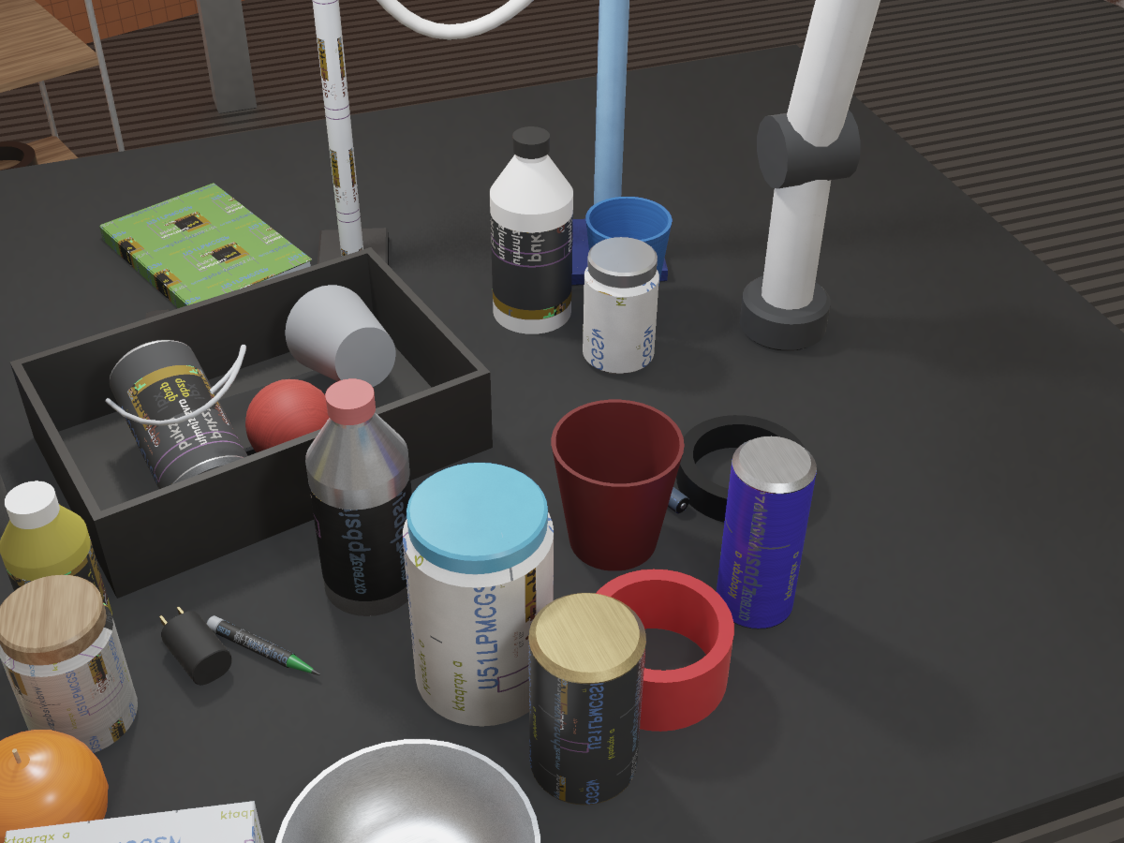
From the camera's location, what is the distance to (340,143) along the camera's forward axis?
1.16 meters

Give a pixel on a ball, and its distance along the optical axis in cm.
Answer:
(285, 413), 99.6 cm

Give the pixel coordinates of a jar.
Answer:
(620, 305)

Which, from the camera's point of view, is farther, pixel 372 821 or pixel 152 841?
pixel 372 821

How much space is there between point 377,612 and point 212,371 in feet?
0.99

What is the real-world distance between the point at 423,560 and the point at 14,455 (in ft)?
1.45

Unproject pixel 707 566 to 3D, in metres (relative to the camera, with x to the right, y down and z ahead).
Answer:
(0.104, 0.103, 0.971)

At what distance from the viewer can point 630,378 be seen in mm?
1134

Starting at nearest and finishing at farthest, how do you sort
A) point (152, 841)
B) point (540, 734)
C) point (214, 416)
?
point (152, 841)
point (540, 734)
point (214, 416)

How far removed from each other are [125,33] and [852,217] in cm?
291.9

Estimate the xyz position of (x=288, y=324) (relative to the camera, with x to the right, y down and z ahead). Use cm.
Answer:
(-21.8, -7.7, 108.4)

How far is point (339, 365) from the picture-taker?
1.04 m

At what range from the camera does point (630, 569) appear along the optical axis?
3.177 feet

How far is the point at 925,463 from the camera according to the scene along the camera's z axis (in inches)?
41.63

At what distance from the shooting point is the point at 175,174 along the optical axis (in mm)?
1382

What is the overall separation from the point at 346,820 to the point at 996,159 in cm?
281.4

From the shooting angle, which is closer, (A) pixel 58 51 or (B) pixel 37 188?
(B) pixel 37 188

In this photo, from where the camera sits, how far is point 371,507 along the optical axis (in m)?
0.87

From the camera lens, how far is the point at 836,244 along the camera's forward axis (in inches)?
50.92
